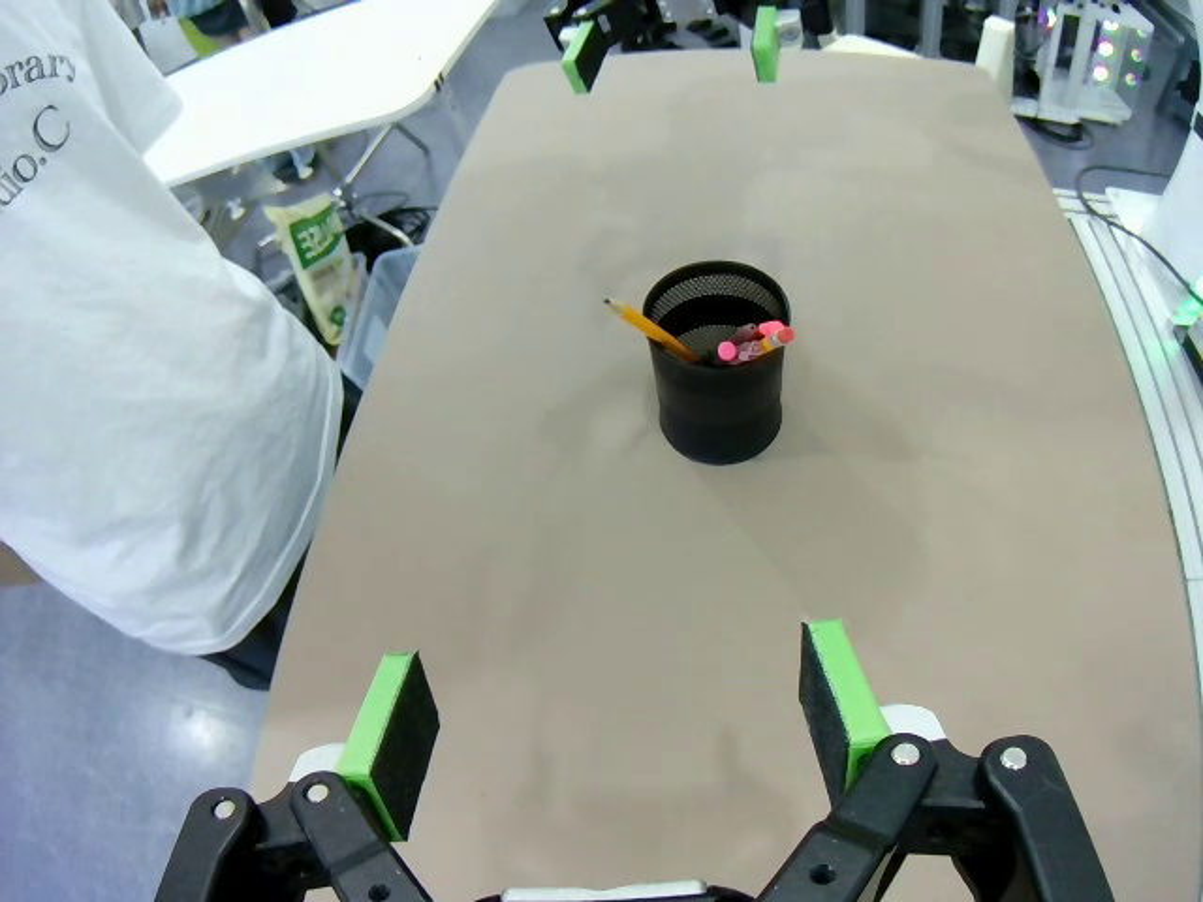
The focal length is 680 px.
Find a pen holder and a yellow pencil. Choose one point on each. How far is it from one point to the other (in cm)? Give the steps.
Pen holder: pixel (720, 412), depth ≈ 38.8 cm
Yellow pencil: pixel (670, 342), depth ≈ 35.9 cm
Difference across the image ≈ 4.7 cm
Depth difference = 38.8 - 35.9 = 2.9 cm
Distance = √(difference across the image² + depth difference²) = √(4.7² + 2.9²) = 5.5 cm
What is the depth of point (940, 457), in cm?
40.8
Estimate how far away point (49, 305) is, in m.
0.337
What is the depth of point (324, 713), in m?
0.391
